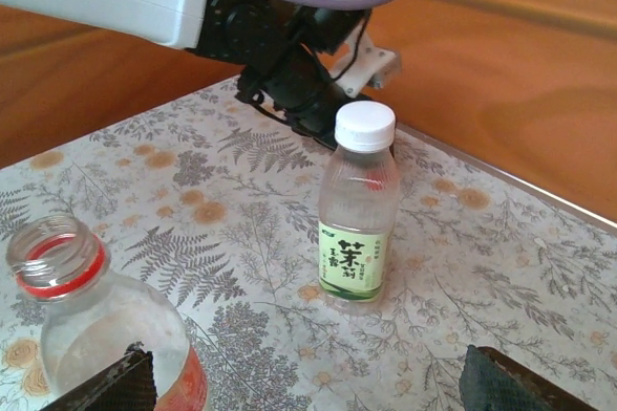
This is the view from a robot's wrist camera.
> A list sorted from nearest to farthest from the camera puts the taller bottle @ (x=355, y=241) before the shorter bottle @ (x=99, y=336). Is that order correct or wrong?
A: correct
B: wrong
B: wrong
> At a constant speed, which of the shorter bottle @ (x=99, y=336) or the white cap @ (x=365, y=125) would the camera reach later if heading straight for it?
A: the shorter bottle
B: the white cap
B: the white cap
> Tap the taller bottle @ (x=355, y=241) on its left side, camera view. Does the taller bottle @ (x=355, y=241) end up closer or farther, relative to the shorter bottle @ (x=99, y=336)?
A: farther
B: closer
A: farther
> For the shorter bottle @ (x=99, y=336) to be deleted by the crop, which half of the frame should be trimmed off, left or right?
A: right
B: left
B: left
